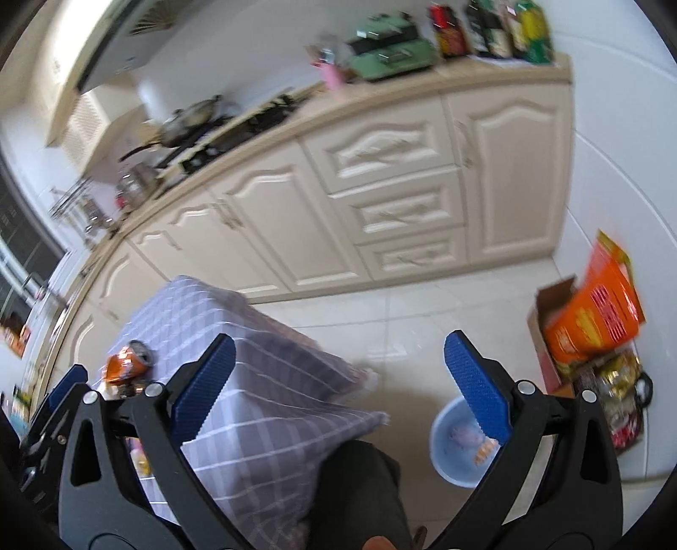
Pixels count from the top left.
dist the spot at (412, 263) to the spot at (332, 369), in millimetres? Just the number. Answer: 671
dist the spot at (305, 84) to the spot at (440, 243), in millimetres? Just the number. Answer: 925
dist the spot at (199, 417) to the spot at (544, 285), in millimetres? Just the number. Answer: 1158
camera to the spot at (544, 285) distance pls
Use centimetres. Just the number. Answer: 82.3
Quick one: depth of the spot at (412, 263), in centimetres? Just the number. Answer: 99.1
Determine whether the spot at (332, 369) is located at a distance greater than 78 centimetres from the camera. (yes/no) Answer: no
